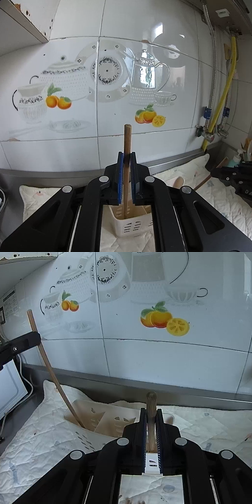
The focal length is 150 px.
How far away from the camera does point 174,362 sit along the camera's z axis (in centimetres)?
31.5

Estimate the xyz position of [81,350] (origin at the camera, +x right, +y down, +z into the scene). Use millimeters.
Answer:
(-128, -77, 408)

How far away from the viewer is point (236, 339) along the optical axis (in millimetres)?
227

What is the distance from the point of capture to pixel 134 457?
2.78 inches

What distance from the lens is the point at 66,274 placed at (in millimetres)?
294

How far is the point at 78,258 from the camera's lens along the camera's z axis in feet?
0.855

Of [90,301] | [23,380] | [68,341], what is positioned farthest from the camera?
[23,380]

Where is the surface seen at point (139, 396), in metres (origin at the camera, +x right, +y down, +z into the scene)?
(0.033, 0.046, 0.376)

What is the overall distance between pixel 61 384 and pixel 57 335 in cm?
16.6

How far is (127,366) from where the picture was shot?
1.226 ft

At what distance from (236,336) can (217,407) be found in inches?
6.73

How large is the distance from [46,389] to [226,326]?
61.0 centimetres

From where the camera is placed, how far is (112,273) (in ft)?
0.848

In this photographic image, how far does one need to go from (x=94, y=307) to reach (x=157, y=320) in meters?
0.152

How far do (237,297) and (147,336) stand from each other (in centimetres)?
20.2

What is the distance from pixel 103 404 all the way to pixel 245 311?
1.068 feet

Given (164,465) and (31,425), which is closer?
(164,465)

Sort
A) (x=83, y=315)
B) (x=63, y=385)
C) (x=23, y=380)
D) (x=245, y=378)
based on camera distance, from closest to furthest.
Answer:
(x=245, y=378) → (x=83, y=315) → (x=63, y=385) → (x=23, y=380)

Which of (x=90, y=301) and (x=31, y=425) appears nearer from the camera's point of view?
(x=90, y=301)

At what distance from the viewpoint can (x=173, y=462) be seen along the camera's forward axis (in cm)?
6.5

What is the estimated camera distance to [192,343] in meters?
0.274

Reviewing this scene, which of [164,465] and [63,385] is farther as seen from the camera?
[63,385]

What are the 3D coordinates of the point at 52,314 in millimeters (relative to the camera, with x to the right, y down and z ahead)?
(-227, -185, 381)
